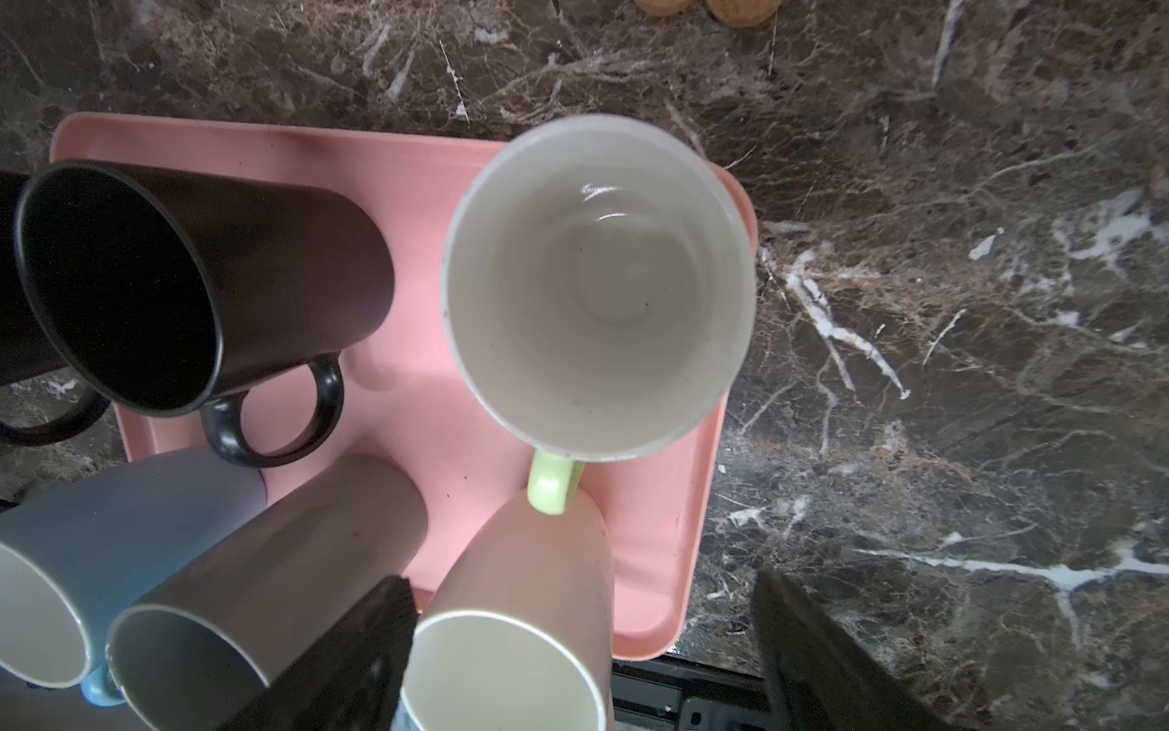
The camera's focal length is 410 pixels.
Q: How much is the width of the light green cup located at column 614, row 254? A rough figure will do. Reply in plain English.
A: About 0.08 m across.
